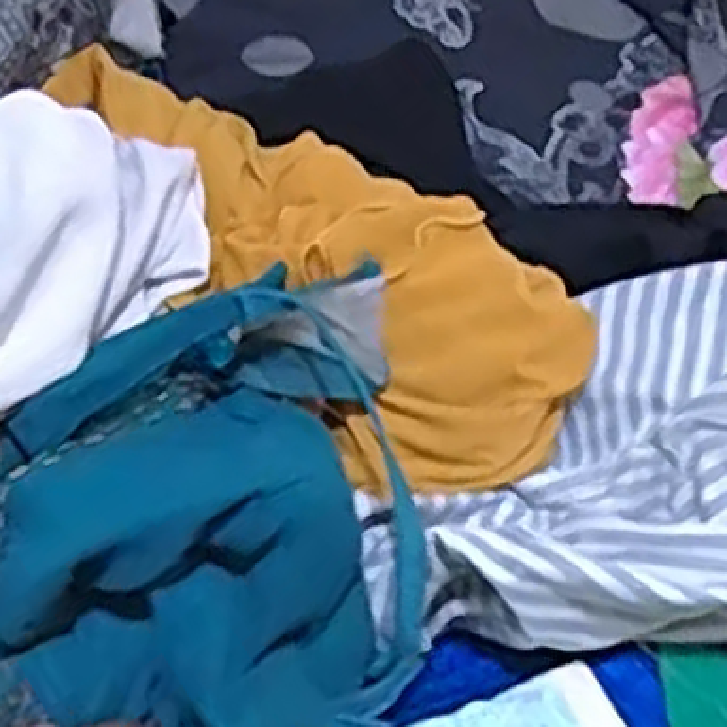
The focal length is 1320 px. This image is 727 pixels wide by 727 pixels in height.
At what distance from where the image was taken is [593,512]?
21.74 inches

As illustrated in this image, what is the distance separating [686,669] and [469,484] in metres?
0.11

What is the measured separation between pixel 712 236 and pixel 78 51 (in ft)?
1.10

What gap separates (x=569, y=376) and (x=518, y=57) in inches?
14.42

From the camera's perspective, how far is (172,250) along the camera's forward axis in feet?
1.99

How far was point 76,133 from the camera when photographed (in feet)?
1.91

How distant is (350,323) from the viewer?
0.56 m

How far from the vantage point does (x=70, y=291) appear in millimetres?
545

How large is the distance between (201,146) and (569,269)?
0.644 ft

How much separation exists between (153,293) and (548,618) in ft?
0.72

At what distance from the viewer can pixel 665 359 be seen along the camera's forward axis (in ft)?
1.90

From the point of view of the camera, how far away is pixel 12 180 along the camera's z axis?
53.1cm

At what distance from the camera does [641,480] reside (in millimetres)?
558

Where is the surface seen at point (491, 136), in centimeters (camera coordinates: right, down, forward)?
(8.0, -14.2, 83.1)

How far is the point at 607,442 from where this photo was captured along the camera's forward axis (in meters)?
0.59

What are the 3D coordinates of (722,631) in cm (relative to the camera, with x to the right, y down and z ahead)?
(13.7, 10.2, 55.7)

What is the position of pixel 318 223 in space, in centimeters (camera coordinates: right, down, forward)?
(-2.1, -6.5, 61.6)

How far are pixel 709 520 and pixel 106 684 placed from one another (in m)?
0.24
